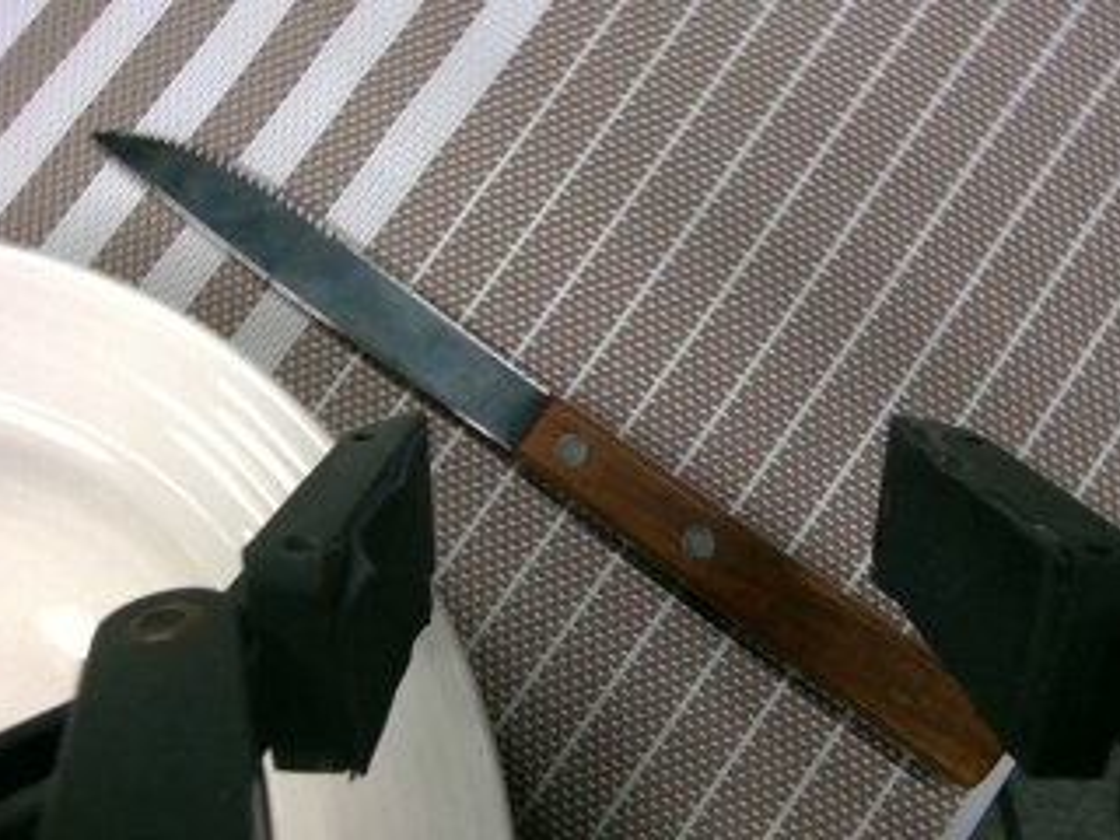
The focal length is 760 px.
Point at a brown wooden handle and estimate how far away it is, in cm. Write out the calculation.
Location: (817, 628)
Endpoints: (533, 425), (995, 754)
Size in the image = √((995 - 533)² + (754 - 425)²) = 567 px
Real size ≈ 9.5 cm
Depth = focal length × real size / size in the image = 760 × 9.5 / 567 = 12.7 cm
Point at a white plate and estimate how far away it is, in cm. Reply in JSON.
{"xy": [78, 446], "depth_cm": 12.1}
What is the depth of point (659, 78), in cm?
15.2
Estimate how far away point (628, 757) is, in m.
0.138
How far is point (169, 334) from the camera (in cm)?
11.5
